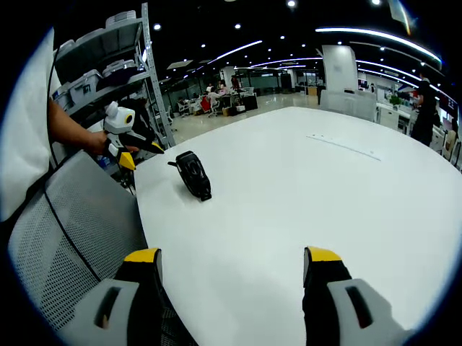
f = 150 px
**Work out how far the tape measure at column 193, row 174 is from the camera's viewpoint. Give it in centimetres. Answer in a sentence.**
The distance between the lens and the tape measure at column 193, row 174 is 30.1cm.

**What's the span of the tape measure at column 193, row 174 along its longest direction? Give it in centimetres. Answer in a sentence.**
Measured along its longest side, the tape measure at column 193, row 174 is about 11.1cm.

